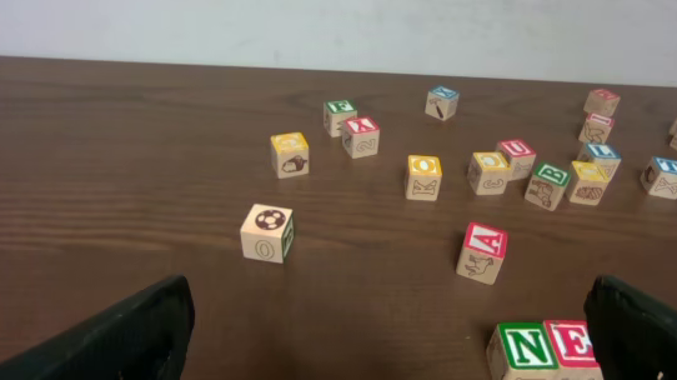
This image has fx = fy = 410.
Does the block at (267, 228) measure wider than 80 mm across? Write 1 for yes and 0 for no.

0

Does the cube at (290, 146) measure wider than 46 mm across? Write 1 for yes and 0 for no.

0

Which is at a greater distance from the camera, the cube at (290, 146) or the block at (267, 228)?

The cube.

